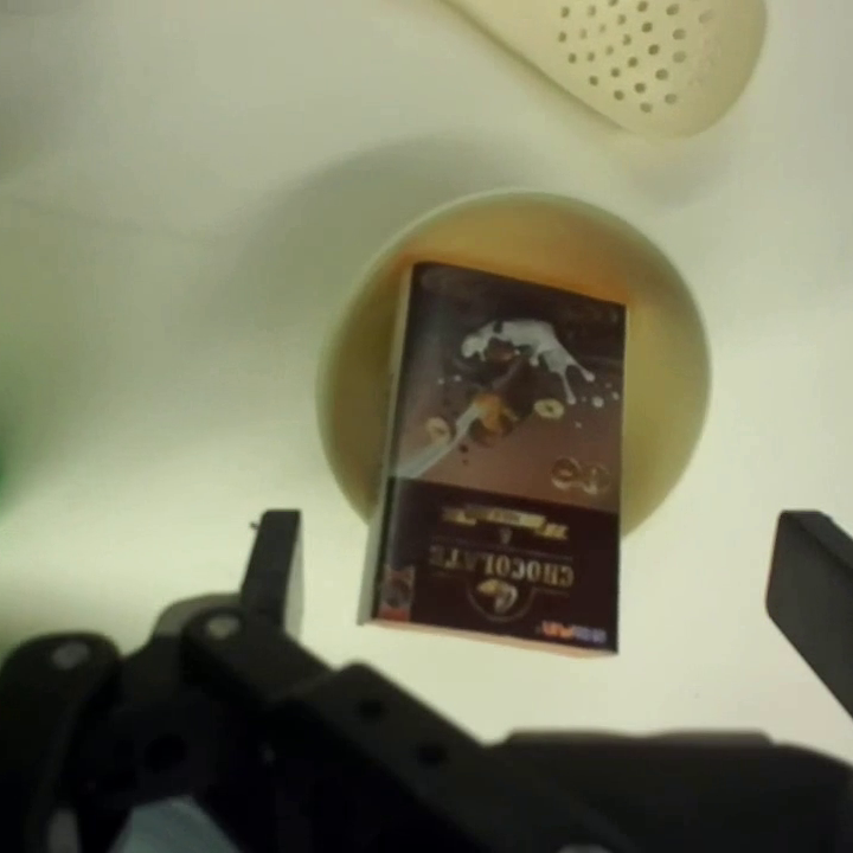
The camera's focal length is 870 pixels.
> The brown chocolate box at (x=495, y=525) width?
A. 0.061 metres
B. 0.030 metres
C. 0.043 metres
C
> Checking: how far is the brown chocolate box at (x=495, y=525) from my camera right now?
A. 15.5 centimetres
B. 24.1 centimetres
A
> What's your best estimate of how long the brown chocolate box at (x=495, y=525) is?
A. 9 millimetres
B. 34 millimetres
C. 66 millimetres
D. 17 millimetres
C
